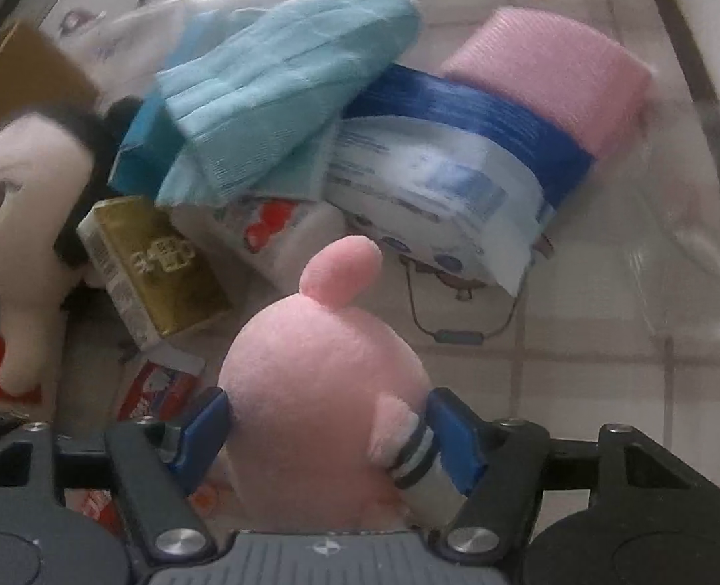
Prompt: camera to the spot at x=207, y=63 distance pls
A. 0.111 meters
B. 0.237 meters
Response: B.

Prompt: Say the depth of the spot at x=708, y=408.
A. 0.354 meters
B. 1.474 meters
C. 0.723 meters
D. 0.174 meters
Response: D.

Prompt: Along the viewing direction, how far away is the spot at x=146, y=268?
A. 0.211 meters
B. 0.297 meters
Response: A.

Prompt: I want to know how far the spot at x=94, y=47 is from the camera.
A. 0.443 meters
B. 1.461 meters
C. 0.981 meters
D. 0.659 meters
Response: A.

Prompt: Distance, the spot at x=207, y=63 to the spot at x=146, y=268?
A. 0.115 meters
B. 0.221 meters
C. 0.060 meters
D. 0.423 meters
Response: A.

